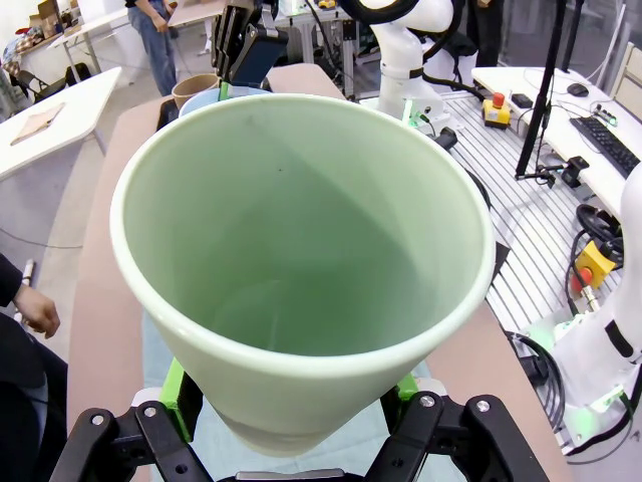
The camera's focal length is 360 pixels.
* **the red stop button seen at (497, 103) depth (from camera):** 93.5 cm
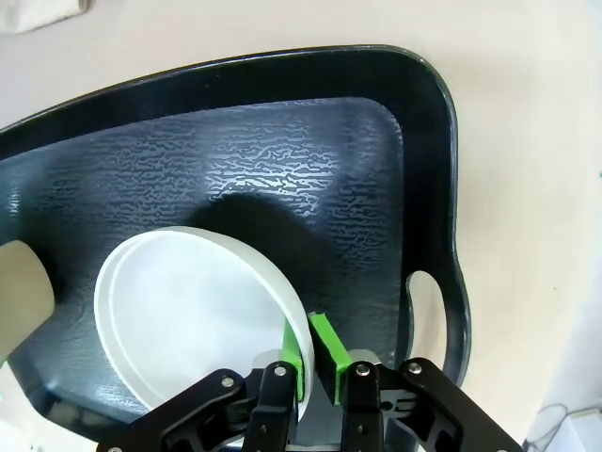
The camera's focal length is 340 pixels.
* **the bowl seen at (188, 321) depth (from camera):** 16.9 cm
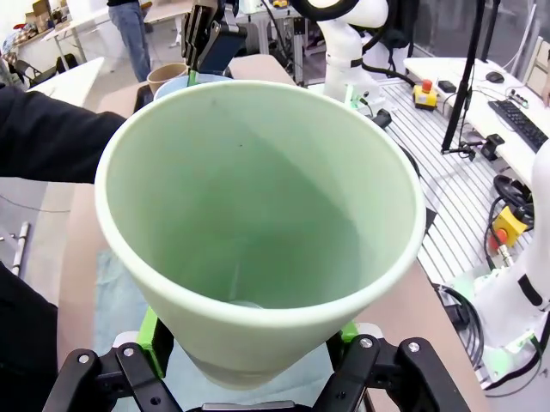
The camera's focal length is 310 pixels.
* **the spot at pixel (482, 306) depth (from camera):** 46.2 cm
